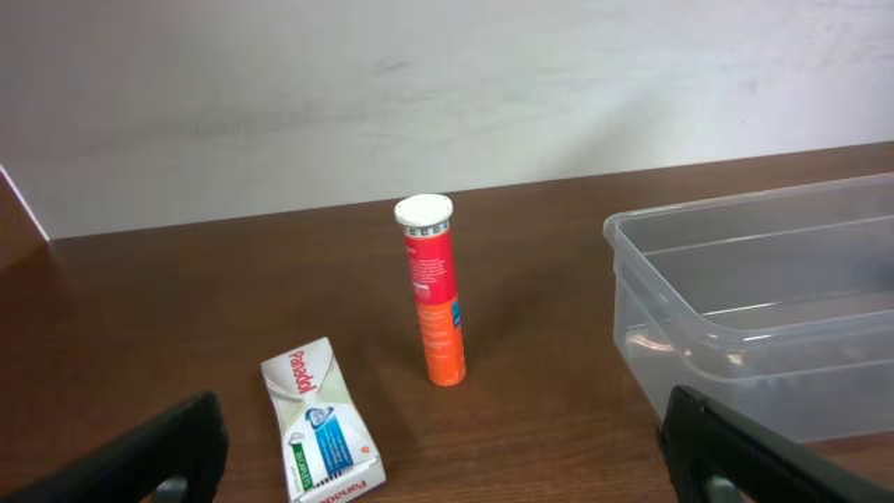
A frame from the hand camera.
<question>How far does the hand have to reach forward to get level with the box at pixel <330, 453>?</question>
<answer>Close to 4.1 inches.</answer>
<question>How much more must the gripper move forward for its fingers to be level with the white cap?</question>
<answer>That'd be 7.1 inches.</answer>
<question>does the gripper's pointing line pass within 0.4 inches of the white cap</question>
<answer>nope</answer>
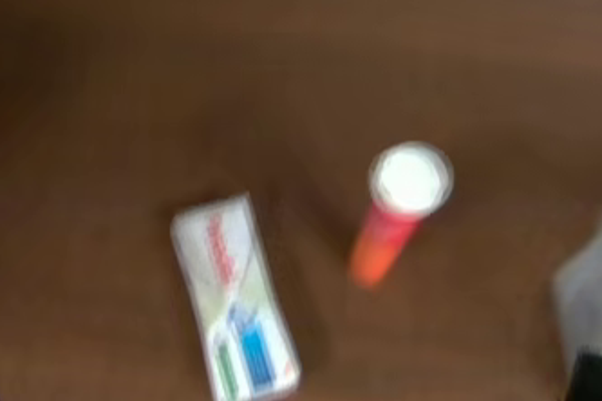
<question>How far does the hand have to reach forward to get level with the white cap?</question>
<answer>Close to 7.3 inches.</answer>
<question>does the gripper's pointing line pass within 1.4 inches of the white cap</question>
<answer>nope</answer>
